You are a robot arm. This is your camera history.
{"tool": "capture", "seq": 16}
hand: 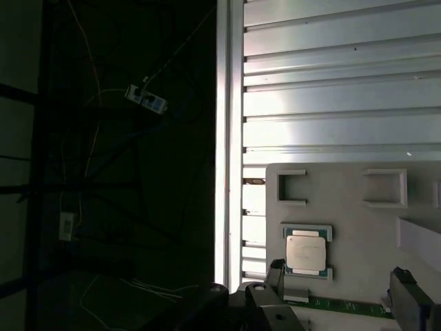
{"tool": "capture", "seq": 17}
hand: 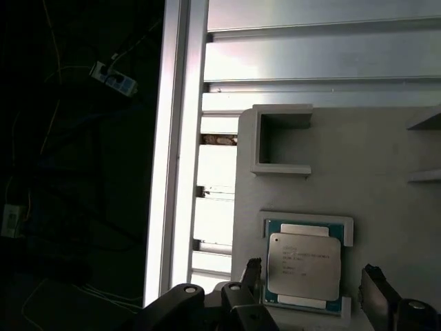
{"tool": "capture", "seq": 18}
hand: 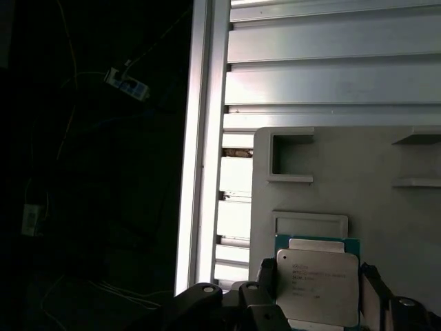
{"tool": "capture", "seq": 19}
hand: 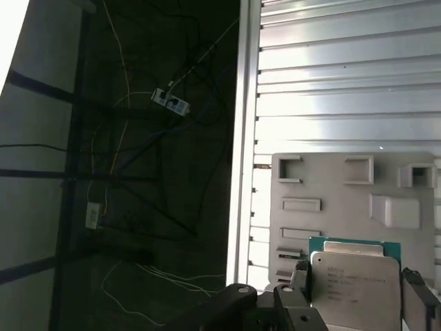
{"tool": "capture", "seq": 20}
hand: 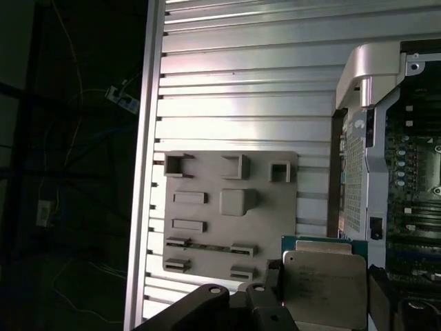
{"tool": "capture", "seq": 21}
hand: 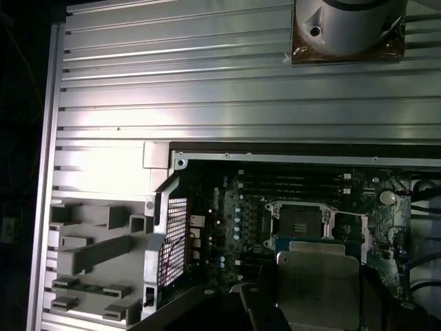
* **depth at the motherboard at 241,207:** 40 centimetres
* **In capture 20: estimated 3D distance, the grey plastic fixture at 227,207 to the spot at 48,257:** 166 centimetres
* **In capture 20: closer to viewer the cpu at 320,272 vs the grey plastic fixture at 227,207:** the cpu
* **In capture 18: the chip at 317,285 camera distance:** 14 centimetres
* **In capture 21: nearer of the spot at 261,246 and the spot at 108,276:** the spot at 261,246
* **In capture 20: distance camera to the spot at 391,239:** 35 centimetres
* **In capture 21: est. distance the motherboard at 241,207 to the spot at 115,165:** 24 centimetres
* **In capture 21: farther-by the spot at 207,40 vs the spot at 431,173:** 11 centimetres
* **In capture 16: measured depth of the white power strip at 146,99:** 129 centimetres
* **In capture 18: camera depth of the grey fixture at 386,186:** 21 centimetres
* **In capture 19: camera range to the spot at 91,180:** 156 centimetres
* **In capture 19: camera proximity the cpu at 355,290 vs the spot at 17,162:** the cpu at 355,290
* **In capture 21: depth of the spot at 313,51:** 40 centimetres
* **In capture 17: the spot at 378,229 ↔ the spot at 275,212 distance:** 6 centimetres
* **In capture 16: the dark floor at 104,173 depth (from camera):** 136 centimetres
